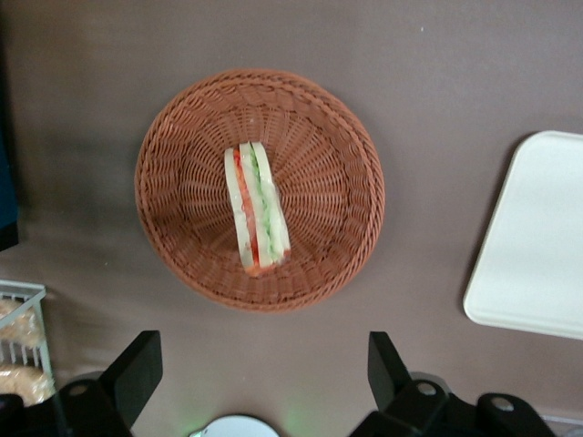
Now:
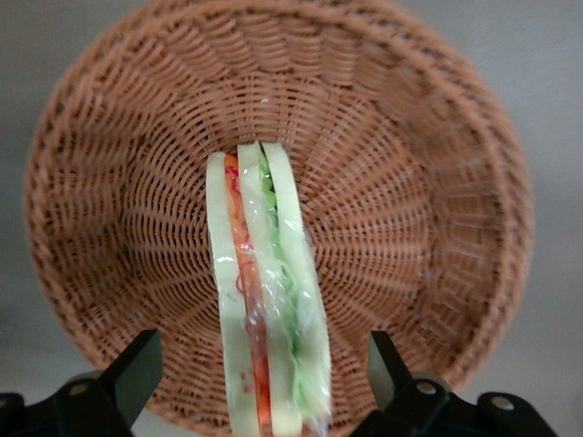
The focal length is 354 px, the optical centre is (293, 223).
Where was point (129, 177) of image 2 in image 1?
[182, 165]
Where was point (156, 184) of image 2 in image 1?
[197, 167]
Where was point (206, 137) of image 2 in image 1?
[223, 141]
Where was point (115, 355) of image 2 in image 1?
[179, 262]
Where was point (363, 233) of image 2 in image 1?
[308, 187]
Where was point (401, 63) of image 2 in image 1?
[311, 103]
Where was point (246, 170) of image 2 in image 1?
[244, 156]
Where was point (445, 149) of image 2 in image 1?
[342, 140]
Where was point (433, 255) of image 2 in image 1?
[348, 198]
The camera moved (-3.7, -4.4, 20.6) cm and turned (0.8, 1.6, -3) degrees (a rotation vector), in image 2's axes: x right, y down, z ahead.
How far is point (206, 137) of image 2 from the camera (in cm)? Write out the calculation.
Match in image 1: (223, 141)
Lens distortion: small
With the camera's turn undone = (223, 141) rotated by (-0.8, -1.6, 3) degrees = (217, 142)
Shift in x = 217 - 206 = 11 px
Pixels from centre = 217 - 293 = -76 px
Depth = (focal length * move right - pixels from centre * move ahead) / shift = (354 * (-3.7) - (-76) * 20.6) / 11 = (-1309.8 - (-1565.6)) / 11 = 255.8 / 11 = 23.3 cm
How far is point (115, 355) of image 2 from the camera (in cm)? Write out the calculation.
Match in image 1: (179, 262)
Lens distortion: small
With the camera's turn undone = (179, 262) rotated by (-0.8, -1.6, 3) degrees = (166, 261)
Shift in y = 261 - 355 = -94 px
Pixels from centre = 261 - 223 = 38 px
Depth = (focal length * move down - pixels from centre * move ahead) / shift = (354 * (-4.4) - 38 * 20.6) / (-94) = (-1557.6 - 782.8) / (-94) = -2340.4 / (-94) = 24.9 cm
